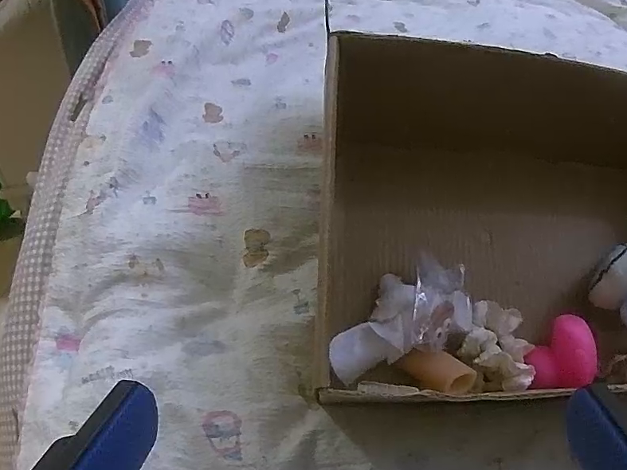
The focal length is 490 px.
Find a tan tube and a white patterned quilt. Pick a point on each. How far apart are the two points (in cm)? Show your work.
Tan tube: pixel (440, 370), depth: about 25.3 cm
White patterned quilt: pixel (248, 193), depth: about 35.5 cm
Gap across the image: about 16.3 cm
Depth gap = 35.5 - 25.3 = 10.2 cm
Straight-line distance = sqrt(gap across the image^2 + depth gap^2) = sqrt(16.3^2 + 10.2^2) = 19.2 cm
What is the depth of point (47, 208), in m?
0.340
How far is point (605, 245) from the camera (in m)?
0.329
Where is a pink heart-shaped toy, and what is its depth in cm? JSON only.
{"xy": [567, 354], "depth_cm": 25.9}
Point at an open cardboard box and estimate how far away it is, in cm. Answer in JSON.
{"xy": [527, 95], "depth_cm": 28.6}
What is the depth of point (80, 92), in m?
0.413
